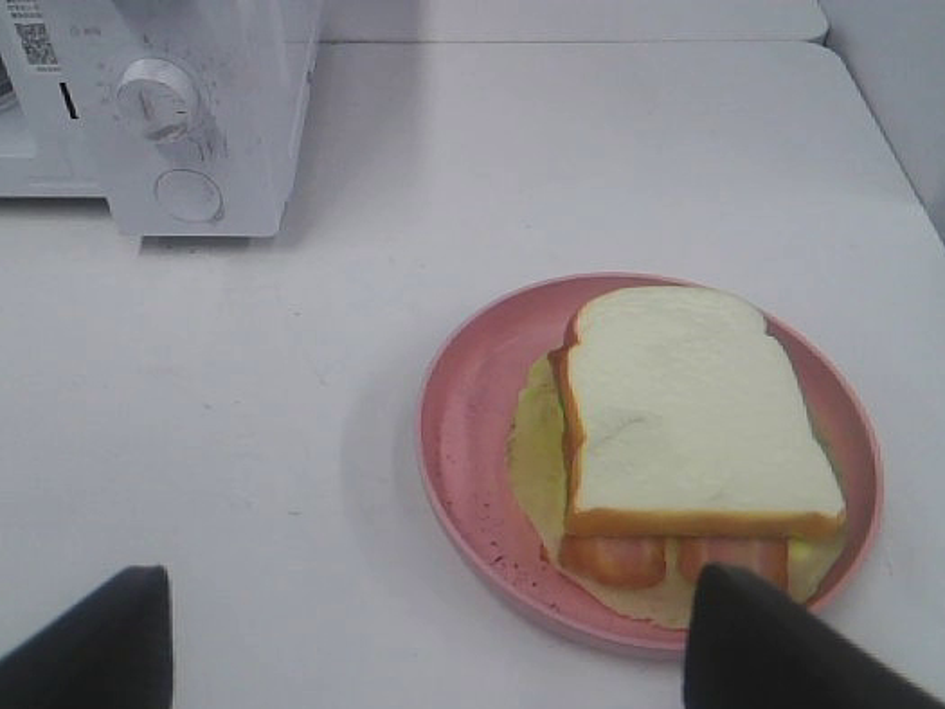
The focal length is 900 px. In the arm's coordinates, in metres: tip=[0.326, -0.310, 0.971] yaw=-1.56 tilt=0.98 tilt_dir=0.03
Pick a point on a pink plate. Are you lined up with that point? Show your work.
Pink plate: at (477, 369)
Going straight down, the gripper lands: below the image
Offset right in the image ≈ 0.026 m
Offset up in the image ≈ 0.235 m
Image right, in the arm's axes = (cos(yaw), sin(yaw)) = (cos(-1.56), sin(-1.56)) = (0.011, -1.000)
Image up, in the arm's axes = (-sin(yaw), cos(yaw)) = (1.000, 0.011)
Move = offset right × image right + offset up × image up = 0.026 × (0.011, -1.000) + 0.235 × (1.000, 0.011) = (0.235, -0.023) m
Target = tip + move = (0.326, -0.310) + (0.235, -0.023) = (0.561, -0.333) m
Length of the move = √(0.235² + (-0.023)²) = 0.236 m
Lined up (within 0.02 m)? 0.236 ≥ 0.02, so no
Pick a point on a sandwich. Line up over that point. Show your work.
Sandwich: at (666, 454)
Going straight down, the gripper lands: below the image
Offset right in the image ≈ 0.100 m
Offset up in the image ≈ 0.153 m
Image right, in the arm's axes = (cos(yaw), sin(yaw)) = (cos(-1.56), sin(-1.56)) = (0.011, -1.000)
Image up, in the arm's axes = (-sin(yaw), cos(yaw)) = (1.000, 0.011)
Move = offset right × image right + offset up × image up = 0.100 × (0.011, -1.000) + 0.153 × (1.000, 0.011) = (0.154, -0.098) m
Target = tip + move = (0.326, -0.310) + (0.154, -0.098) = (0.480, -0.408) m
Length of the move = √(0.154² + (-0.098)²) = 0.183 m
Lined up before moving (within 0.02 m)? 0.183 ≥ 0.02, so no
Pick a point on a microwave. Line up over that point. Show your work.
Microwave: at (162, 108)
Going straight down, the gripper lands: below the image
Offset right in the image ≈ -0.127 m
Offset up in the image ≈ 0.323 m
Image right, in the arm's axes = (cos(yaw), sin(yaw)) = (cos(-1.56), sin(-1.56)) = (0.011, -1.000)
Image up, in the arm's axes = (-sin(yaw), cos(yaw)) = (1.000, 0.011)
Move = offset right × image right + offset up × image up = -0.127 × (0.011, -1.000) + 0.323 × (1.000, 0.011) = (0.322, 0.131) m
Target = tip + move = (0.326, -0.310) + (0.322, 0.131) = (0.648, -0.179) m
Length of the move = √(0.322² + 0.131²) = 0.348 m
Lined up before moving (within 0.02 m)? 0.348 ≥ 0.02, so no
